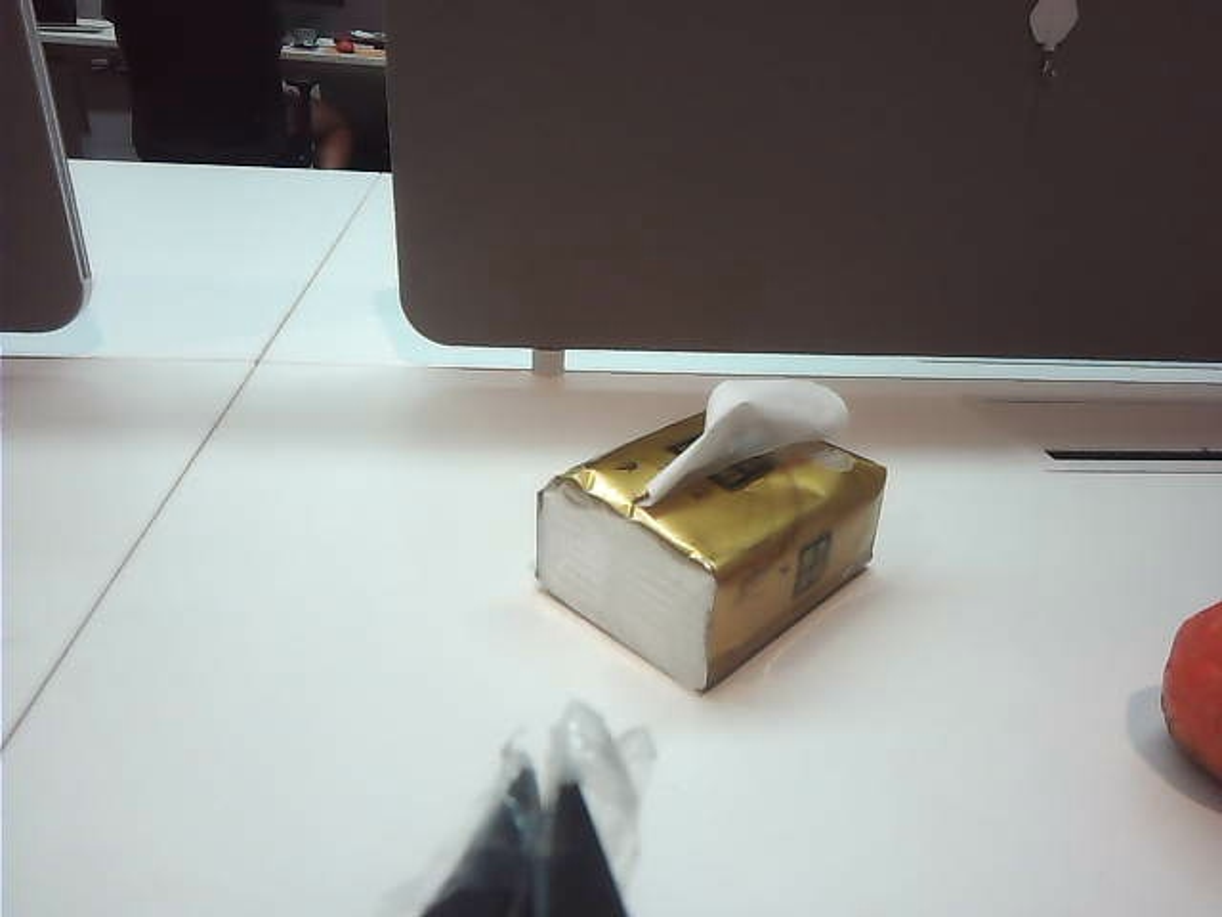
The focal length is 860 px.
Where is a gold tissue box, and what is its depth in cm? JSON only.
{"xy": [694, 577], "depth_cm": 32.7}
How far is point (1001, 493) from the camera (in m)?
0.514
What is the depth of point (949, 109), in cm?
56.5
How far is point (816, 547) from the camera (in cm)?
37.0
